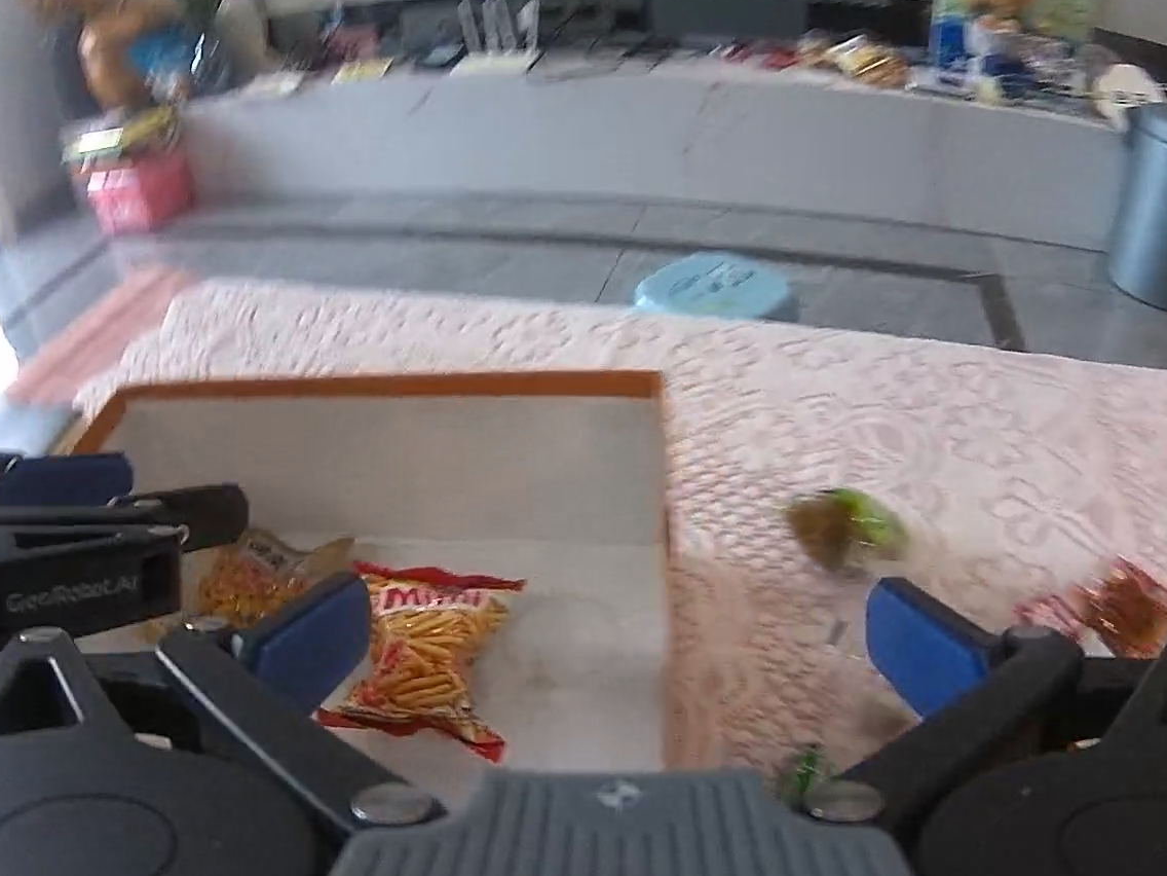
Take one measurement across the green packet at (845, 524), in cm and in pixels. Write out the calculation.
True size ≈ 4.2 cm
Edge pixels: (838, 487), (855, 568)
Size in the image = √((855 − 838)² + (568 − 487)²) = 83 px
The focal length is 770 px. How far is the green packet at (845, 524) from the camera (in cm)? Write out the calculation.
Depth = focal length × true size ÷ size in the image = 770 × 4.2 ÷ 83 = 39.0 cm
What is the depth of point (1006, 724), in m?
0.069
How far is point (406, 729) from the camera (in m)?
0.295
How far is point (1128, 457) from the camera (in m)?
0.439
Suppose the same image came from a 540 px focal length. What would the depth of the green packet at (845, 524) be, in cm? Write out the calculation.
Depth = focal length × true size ÷ size in the image = 540 × 4.2 ÷ 83 = 27.3 cm
